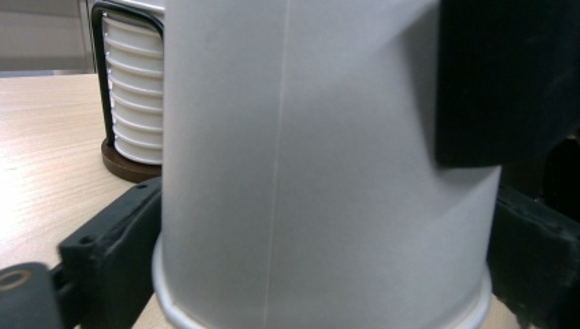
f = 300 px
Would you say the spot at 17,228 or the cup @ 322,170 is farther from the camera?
spot at 17,228
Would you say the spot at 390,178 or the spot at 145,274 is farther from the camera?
spot at 145,274
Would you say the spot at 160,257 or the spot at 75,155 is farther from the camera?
spot at 75,155
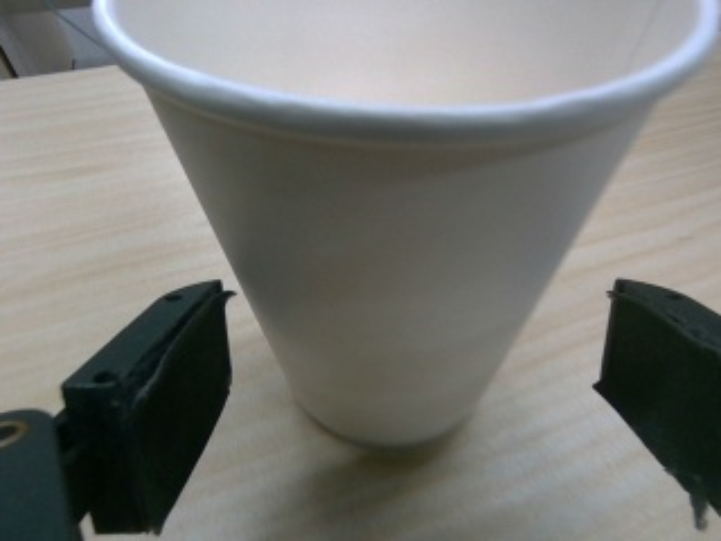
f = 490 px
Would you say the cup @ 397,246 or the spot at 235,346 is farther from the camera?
spot at 235,346
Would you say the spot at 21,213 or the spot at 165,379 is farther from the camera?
spot at 21,213
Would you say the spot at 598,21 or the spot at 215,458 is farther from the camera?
spot at 215,458
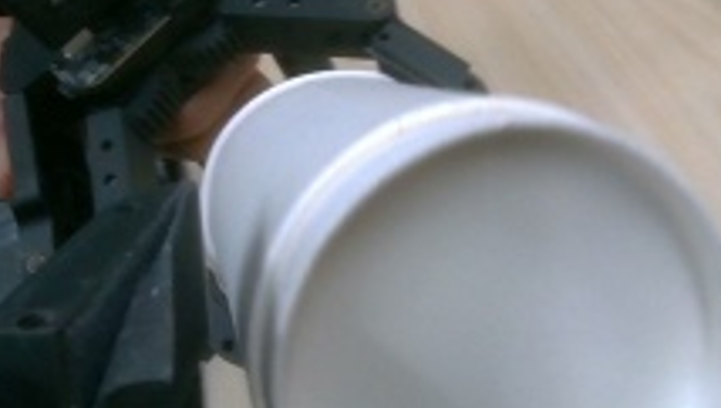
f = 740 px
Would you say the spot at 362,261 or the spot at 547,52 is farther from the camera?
spot at 547,52
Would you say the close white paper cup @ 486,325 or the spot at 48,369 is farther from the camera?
close white paper cup @ 486,325
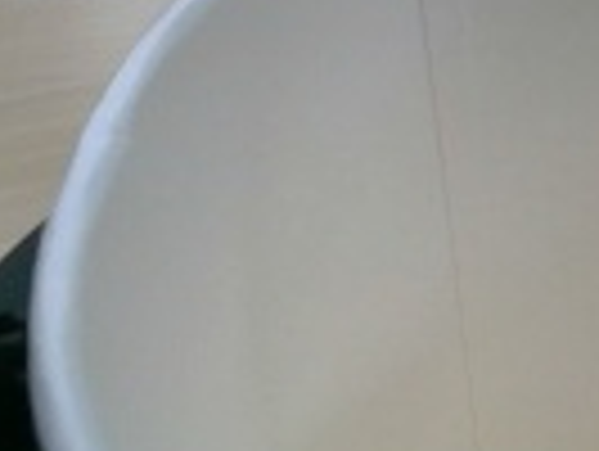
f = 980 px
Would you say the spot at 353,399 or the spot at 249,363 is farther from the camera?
spot at 353,399
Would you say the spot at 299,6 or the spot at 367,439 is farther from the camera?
spot at 367,439
